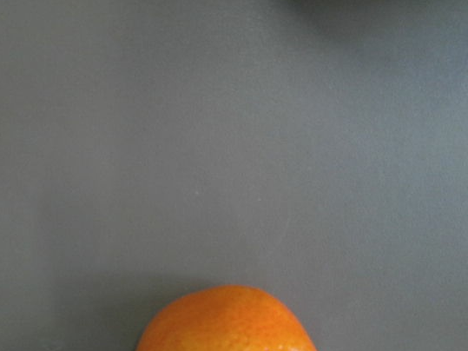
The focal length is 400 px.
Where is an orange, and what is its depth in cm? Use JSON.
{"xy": [226, 339], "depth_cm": 12.5}
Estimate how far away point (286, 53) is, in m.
0.172
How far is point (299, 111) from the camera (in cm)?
17.2
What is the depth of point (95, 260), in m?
0.174
